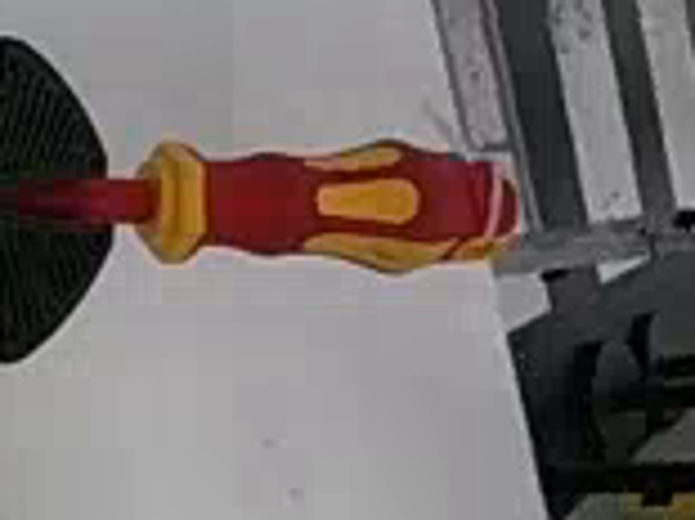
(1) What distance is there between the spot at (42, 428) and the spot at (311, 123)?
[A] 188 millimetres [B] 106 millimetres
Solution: [A] 188 millimetres
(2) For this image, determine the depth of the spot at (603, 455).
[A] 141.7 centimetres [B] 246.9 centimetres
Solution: [B] 246.9 centimetres
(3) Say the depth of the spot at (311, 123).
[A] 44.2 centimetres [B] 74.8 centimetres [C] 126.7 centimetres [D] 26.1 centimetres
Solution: [A] 44.2 centimetres
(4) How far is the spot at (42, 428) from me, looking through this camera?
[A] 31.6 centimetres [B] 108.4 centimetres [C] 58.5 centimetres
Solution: [A] 31.6 centimetres
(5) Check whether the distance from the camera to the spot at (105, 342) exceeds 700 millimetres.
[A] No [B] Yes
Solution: [A] No
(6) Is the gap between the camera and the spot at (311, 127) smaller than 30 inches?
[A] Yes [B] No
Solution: [A] Yes
